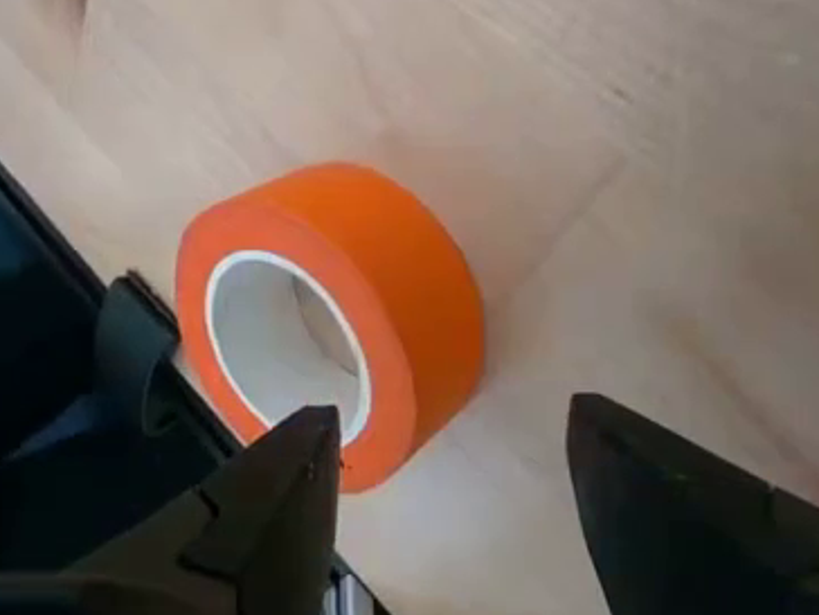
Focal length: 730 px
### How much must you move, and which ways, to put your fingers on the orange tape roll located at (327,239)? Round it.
Left: 0.02 m, up: 0.02 m and forward: 0.02 m.

